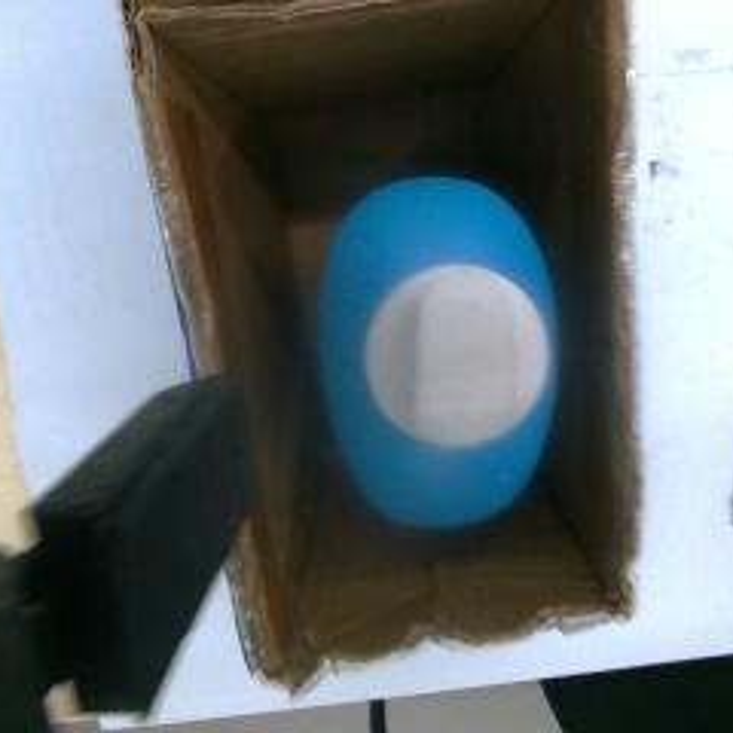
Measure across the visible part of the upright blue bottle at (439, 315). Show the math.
Real size ~ 8.1 cm
Endpoints: (439, 178), (439, 526)
Size in the image = 526 - 178 = 348 px
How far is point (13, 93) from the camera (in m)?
0.289
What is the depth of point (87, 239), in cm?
30.4
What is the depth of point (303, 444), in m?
0.243
